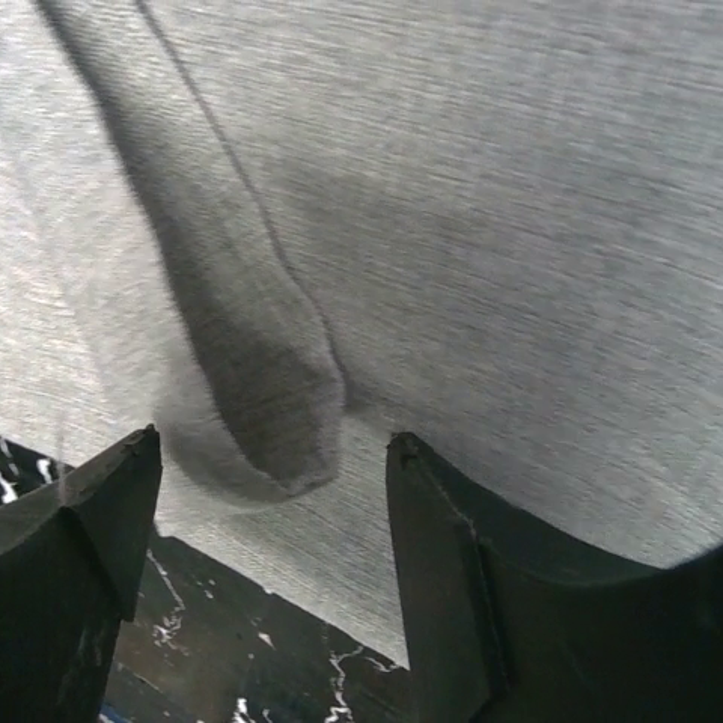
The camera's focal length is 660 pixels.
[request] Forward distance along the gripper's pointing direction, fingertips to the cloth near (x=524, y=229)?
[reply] 9 mm
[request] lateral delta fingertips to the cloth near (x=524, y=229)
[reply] Right 47 mm
